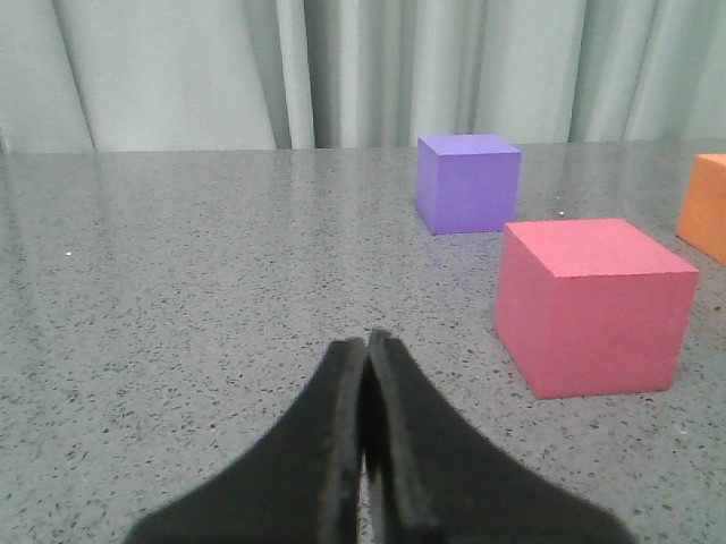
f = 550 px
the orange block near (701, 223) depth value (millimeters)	379
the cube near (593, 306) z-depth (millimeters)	223
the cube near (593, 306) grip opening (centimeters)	8.7
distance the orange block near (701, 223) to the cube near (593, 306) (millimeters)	210
